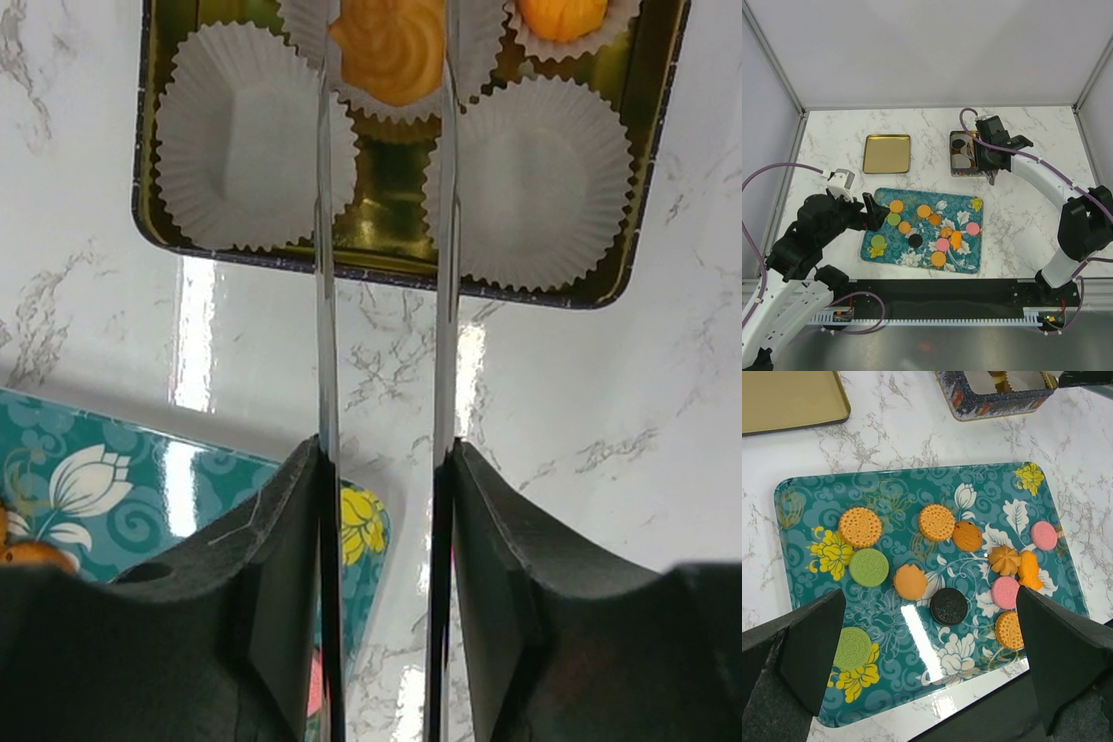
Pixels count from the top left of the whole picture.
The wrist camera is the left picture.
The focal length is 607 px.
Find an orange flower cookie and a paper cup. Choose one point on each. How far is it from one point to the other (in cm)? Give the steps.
Orange flower cookie: pixel (387, 47), depth ≈ 20.7 cm
Paper cup: pixel (487, 70), depth ≈ 20.8 cm
Offset across the image ≈ 3.6 cm
Depth offset = 20.8 - 20.7 = 0.1 cm
Total distance = √(offset across the image² + depth offset²) = √(3.6² + 0.1²) = 3.6 cm
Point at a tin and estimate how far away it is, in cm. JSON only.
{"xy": [642, 201], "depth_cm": 20.0}
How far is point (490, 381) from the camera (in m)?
0.267
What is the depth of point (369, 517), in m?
0.278
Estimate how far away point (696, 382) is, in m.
0.266
